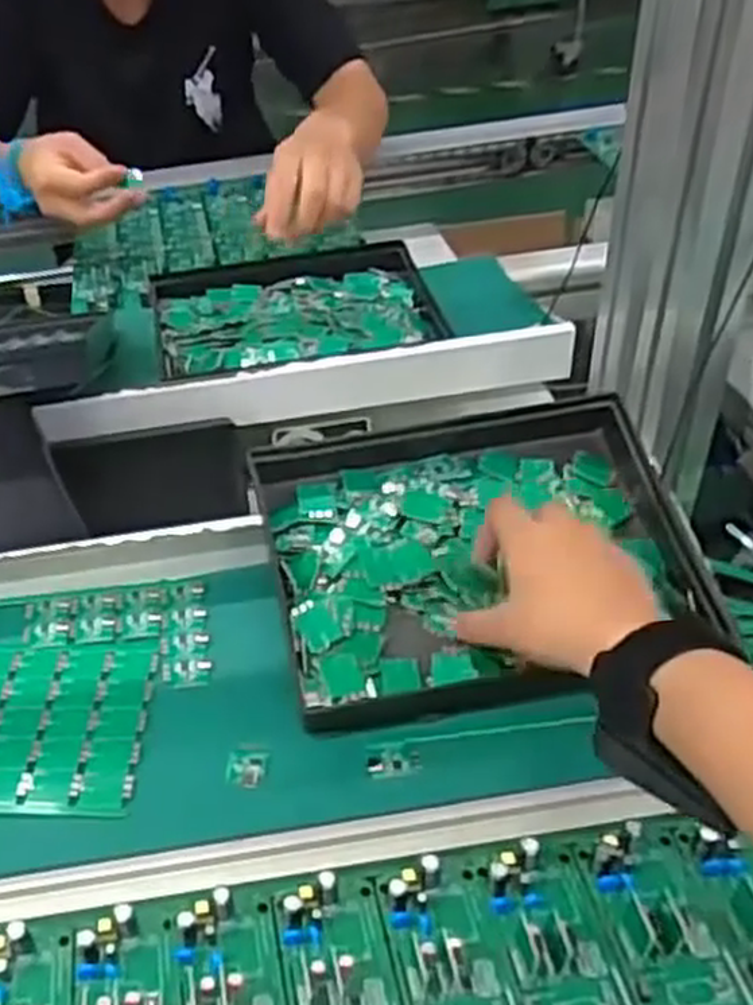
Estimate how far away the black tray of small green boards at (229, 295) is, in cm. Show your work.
Edge pixels: (154, 331), (429, 291)
True size: about 23.3 cm
Size in the image = sqrt((429 - 154)^2 + (331 - 291)^2) = 278 px
Focal length: about 990 px
Depth = focal length * true size / size in the image = 990 * 23.3 / 278 = 83.0 cm
